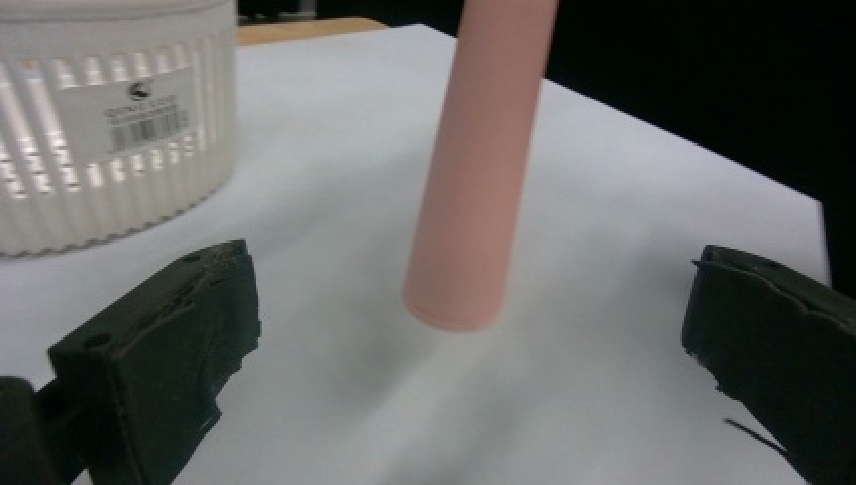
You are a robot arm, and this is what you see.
- the barcode sticker located at (120, 116)_width: 2.6 cm.
- the barcode sticker located at (120, 116) camera range: 16.1 cm.
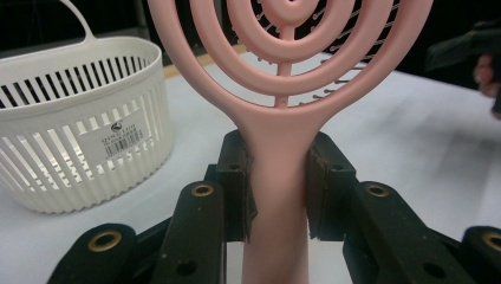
- the basket camera range: 17.7 cm.
